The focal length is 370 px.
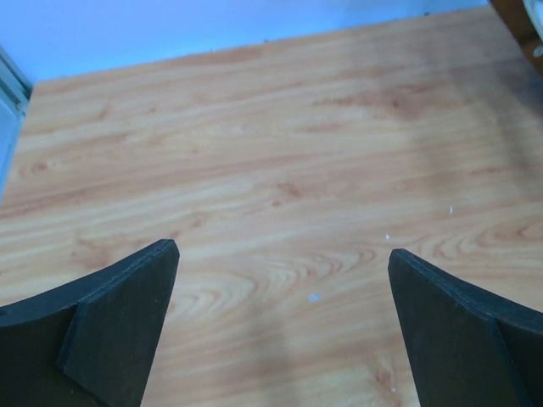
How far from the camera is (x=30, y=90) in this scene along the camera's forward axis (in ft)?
1.634

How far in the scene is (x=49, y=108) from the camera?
17.65 inches

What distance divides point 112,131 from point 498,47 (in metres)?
0.465

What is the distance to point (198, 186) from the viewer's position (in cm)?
36.0

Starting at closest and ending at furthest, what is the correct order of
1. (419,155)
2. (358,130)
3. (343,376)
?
(343,376), (419,155), (358,130)

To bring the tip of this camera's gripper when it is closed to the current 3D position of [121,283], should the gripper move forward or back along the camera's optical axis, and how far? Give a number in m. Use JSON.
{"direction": "back", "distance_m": 0.046}

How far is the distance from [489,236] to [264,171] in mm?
209

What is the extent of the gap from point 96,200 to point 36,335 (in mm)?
322

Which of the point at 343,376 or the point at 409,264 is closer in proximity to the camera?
the point at 409,264

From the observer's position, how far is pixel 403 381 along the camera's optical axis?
248 millimetres

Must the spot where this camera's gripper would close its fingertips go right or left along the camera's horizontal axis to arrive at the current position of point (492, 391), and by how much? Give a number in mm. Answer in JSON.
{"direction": "right", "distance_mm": 41}

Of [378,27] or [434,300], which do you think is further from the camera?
[378,27]

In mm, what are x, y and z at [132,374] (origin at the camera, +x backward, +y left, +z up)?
(-111, 42, -52)

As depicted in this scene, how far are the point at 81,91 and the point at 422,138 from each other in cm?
40.6

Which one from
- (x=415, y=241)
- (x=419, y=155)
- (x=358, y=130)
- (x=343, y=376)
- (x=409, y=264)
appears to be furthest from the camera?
(x=358, y=130)

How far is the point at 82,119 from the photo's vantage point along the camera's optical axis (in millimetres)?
431

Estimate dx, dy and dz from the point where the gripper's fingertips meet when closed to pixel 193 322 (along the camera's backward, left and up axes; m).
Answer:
(-0.137, 0.065, -0.073)

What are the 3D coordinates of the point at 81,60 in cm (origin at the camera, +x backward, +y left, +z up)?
(-48.8, 25.0, 18.8)

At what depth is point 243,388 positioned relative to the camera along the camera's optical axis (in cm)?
25.6

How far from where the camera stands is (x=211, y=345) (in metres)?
0.276

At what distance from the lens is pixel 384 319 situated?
27.2cm

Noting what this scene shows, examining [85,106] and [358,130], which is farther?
[85,106]

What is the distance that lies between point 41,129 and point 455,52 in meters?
0.498

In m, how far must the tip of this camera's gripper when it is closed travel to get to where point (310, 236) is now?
0.172

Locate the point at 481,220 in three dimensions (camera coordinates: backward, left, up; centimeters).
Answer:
(-30.8, -18.2, -1.5)

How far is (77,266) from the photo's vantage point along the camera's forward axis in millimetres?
325

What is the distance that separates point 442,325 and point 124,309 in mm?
88
